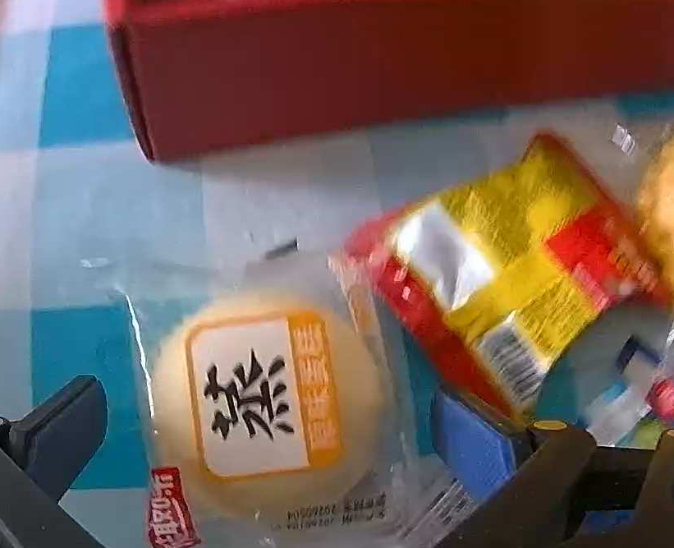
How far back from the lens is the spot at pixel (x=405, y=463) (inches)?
Approx. 6.2in.

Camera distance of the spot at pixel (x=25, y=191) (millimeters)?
Approx. 176mm.

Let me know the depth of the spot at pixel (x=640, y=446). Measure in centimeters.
Approx. 17.0cm.

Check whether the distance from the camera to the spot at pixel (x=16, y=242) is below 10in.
Yes.

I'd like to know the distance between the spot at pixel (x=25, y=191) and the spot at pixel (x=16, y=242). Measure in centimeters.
Approx. 1.7cm.

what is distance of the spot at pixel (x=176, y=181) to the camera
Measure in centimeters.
Approx. 18.5cm.

